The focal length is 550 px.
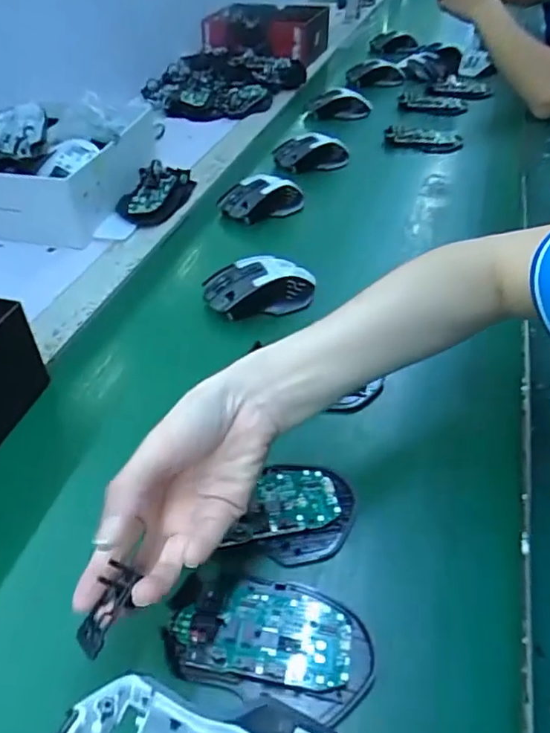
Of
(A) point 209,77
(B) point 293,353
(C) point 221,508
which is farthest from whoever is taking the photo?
(A) point 209,77

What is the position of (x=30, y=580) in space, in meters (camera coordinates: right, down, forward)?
(-0.169, 0.146, 0.376)

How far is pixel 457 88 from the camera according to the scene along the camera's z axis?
3.333ft

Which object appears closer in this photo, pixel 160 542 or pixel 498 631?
pixel 160 542

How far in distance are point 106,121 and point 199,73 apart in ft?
1.276

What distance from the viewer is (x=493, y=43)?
1.011 meters

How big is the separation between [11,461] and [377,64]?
38.02 inches

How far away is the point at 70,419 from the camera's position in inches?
18.23

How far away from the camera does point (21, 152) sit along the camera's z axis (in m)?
0.681

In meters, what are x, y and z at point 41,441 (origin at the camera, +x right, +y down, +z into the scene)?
(-0.189, 0.060, 0.439)

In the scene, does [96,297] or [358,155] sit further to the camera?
[358,155]

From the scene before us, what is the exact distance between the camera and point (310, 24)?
43.68 inches

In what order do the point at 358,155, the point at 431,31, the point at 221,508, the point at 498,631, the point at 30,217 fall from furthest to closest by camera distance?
the point at 431,31, the point at 358,155, the point at 30,217, the point at 498,631, the point at 221,508

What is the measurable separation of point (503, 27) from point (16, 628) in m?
1.147

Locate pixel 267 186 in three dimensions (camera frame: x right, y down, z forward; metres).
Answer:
(-0.010, -0.219, 0.665)

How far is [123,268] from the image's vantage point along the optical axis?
604 millimetres

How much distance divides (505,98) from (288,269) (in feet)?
2.211

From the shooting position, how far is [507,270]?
374mm

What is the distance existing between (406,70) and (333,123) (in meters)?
0.278

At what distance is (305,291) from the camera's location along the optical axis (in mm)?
552

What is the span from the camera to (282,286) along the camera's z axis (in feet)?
1.764

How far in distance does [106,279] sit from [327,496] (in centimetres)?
34.6

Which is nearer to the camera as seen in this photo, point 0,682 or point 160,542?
point 160,542
